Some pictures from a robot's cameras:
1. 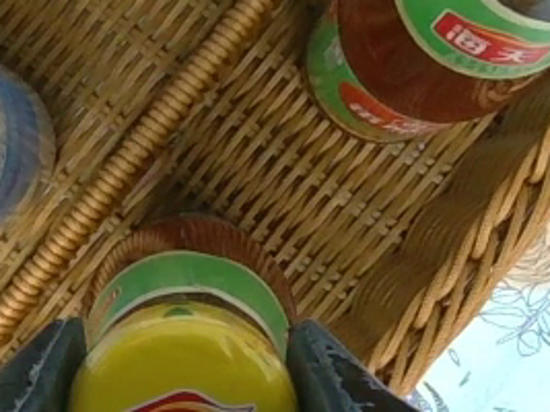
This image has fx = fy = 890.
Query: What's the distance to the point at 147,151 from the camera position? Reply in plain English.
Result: The point at 147,151 is at a depth of 10.1 in.
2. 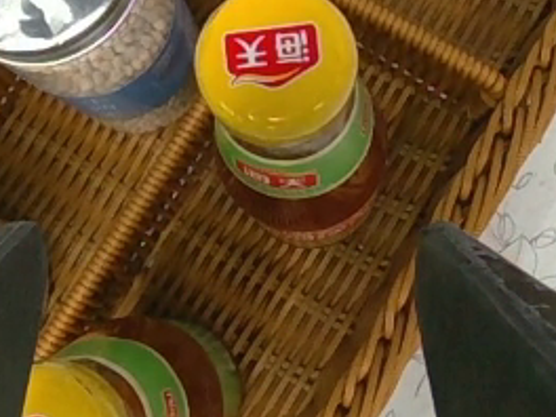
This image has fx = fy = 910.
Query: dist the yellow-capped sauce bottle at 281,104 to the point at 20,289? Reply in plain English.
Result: The point at 20,289 lies at a distance from the yellow-capped sauce bottle at 281,104 of about 2.7 in.
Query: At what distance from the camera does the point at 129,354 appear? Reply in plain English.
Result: The range from the camera to the point at 129,354 is 8.9 in.
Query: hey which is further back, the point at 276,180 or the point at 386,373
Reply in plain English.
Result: From the camera's viewpoint, the farther of the point at 276,180 and the point at 386,373 is the point at 386,373.
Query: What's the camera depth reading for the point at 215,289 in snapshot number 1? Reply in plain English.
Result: The distance from the camera to the point at 215,289 in snapshot number 1 is 5.3 in.
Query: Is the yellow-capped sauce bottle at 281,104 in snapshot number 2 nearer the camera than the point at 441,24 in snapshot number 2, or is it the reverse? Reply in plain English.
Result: Of the yellow-capped sauce bottle at 281,104 in snapshot number 2 and the point at 441,24 in snapshot number 2, the shallower in depth is the yellow-capped sauce bottle at 281,104 in snapshot number 2.
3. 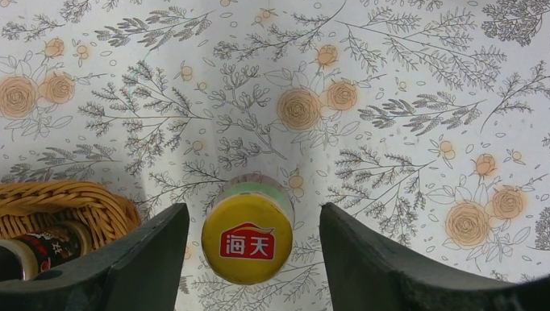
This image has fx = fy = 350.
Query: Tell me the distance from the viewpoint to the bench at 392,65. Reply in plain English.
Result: The distance from the camera to the bench at 392,65 is 12.8 in.
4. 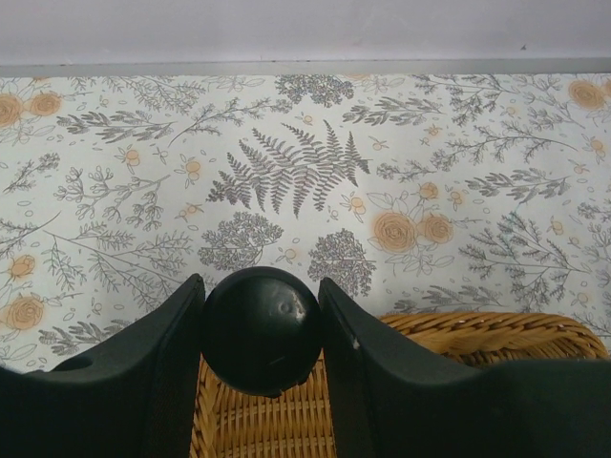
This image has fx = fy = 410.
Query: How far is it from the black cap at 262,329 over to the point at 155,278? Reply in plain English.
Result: In the real scene, the black cap at 262,329 and the point at 155,278 are separated by 9.1 in, point to point.
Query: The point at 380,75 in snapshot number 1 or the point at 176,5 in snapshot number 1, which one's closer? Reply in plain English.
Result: Of the point at 176,5 in snapshot number 1 and the point at 380,75 in snapshot number 1, the lower depth value goes to the point at 380,75 in snapshot number 1.
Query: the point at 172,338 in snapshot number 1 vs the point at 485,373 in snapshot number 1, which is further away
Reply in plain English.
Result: From the camera's viewpoint, the farther of the point at 172,338 in snapshot number 1 and the point at 485,373 in snapshot number 1 is the point at 485,373 in snapshot number 1.
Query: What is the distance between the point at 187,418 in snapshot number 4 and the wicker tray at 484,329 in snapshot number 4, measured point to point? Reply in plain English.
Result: The estimated distance from the wicker tray at 484,329 in snapshot number 4 to the point at 187,418 in snapshot number 4 is 9.8 in.
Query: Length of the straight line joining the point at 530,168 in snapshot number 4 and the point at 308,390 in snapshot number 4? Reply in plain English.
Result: The distance of the point at 530,168 in snapshot number 4 from the point at 308,390 in snapshot number 4 is about 12.3 in.
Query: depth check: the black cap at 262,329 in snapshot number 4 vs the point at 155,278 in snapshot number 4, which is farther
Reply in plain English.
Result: Seen from the camera, of the black cap at 262,329 in snapshot number 4 and the point at 155,278 in snapshot number 4 the further one is the point at 155,278 in snapshot number 4.
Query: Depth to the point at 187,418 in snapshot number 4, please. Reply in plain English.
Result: The estimated depth of the point at 187,418 in snapshot number 4 from the camera is 4.1 in.
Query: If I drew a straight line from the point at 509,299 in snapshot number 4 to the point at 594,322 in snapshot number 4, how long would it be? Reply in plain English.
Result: The point at 509,299 in snapshot number 4 and the point at 594,322 in snapshot number 4 are 3.0 in apart.
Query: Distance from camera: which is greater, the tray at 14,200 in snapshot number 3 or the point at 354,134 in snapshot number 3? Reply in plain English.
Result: Checking the tray at 14,200 in snapshot number 3 against the point at 354,134 in snapshot number 3, the farther from the camera turns out to be the point at 354,134 in snapshot number 3.
